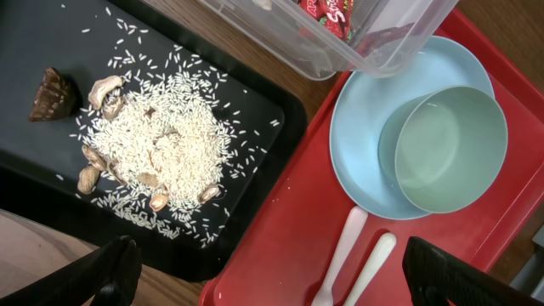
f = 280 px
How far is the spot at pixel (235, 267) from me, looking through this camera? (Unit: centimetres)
It's roughly 29.1 cm from the lens.
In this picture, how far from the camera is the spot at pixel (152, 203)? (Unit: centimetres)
It's roughly 26.0 cm from the lens.
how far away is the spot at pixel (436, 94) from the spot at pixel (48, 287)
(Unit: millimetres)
About 301 mm.
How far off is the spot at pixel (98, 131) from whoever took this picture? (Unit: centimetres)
The spot at pixel (98, 131) sits about 23.9 cm away.
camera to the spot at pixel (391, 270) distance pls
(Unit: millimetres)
It's about 327 mm away.
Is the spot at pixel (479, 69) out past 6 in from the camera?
yes
